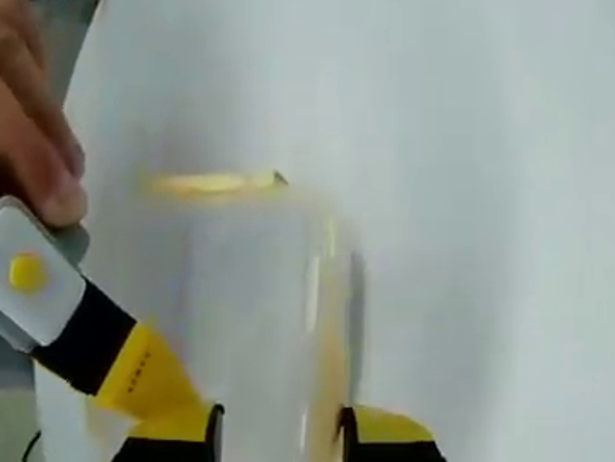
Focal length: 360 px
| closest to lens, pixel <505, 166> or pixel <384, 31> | Pixel <505, 166> |
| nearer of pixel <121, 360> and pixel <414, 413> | Pixel <121, 360> |
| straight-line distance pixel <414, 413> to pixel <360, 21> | 23.7 centimeters |
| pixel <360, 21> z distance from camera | 20.9 centimeters |
